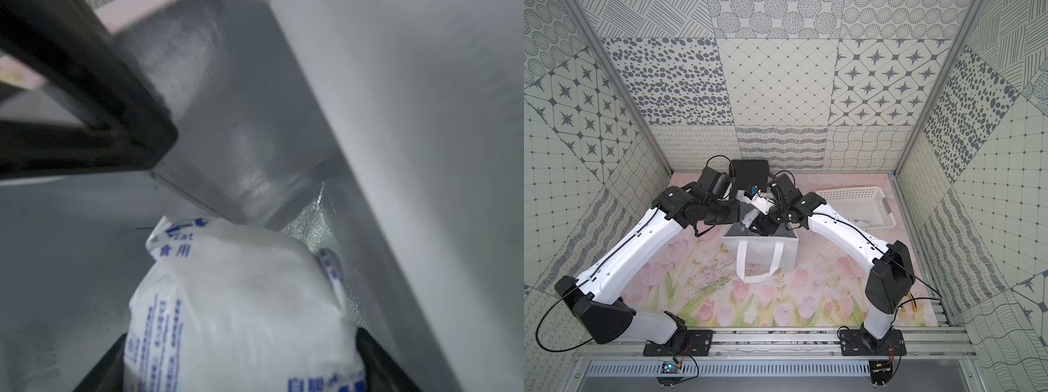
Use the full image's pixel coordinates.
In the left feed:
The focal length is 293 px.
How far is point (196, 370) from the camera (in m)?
0.065
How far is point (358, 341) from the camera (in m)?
0.087
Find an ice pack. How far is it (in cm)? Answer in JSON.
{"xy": [243, 331], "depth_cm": 6.7}
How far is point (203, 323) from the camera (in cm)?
6.8
